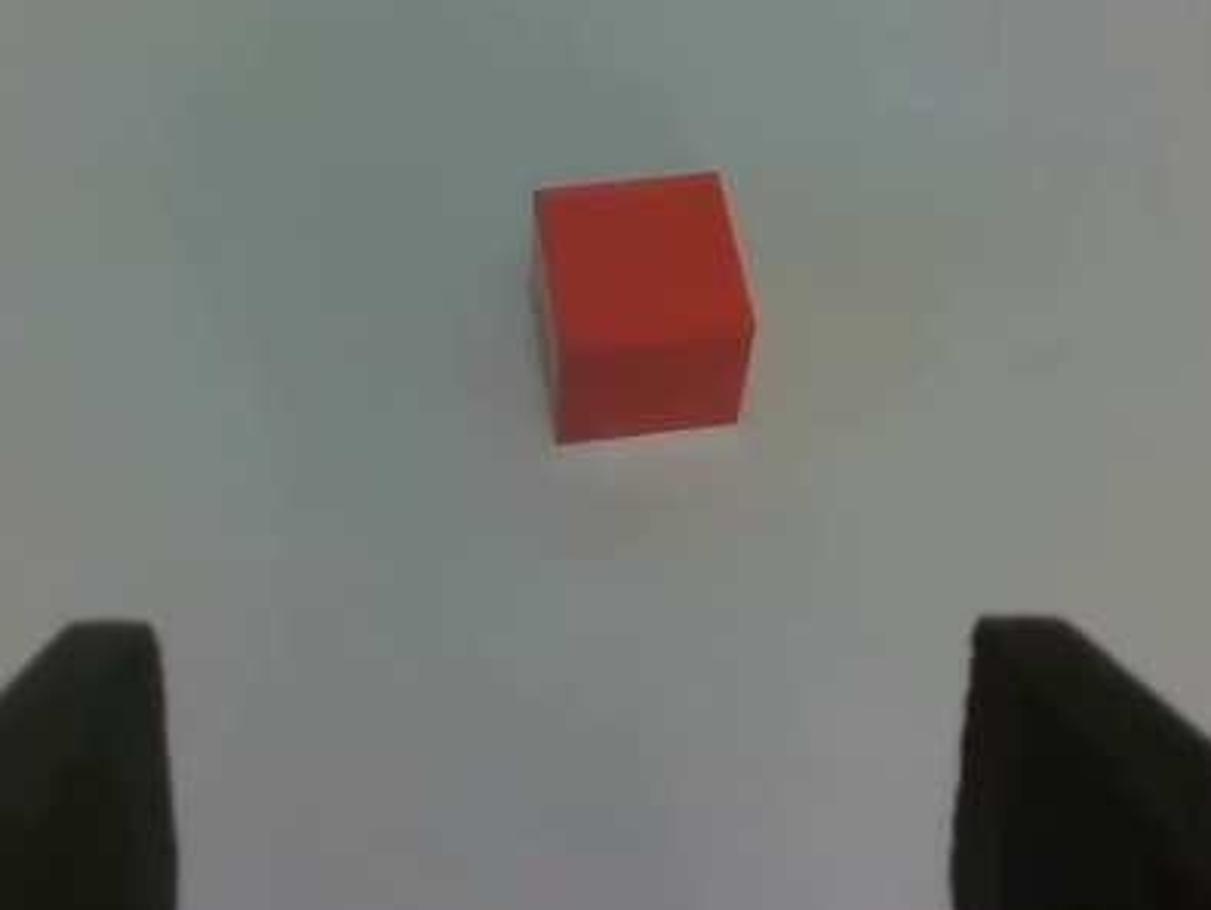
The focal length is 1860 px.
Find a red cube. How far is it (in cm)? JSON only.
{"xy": [640, 302], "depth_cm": 35.3}
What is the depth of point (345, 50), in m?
0.451
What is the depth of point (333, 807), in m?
0.330
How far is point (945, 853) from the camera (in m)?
0.326
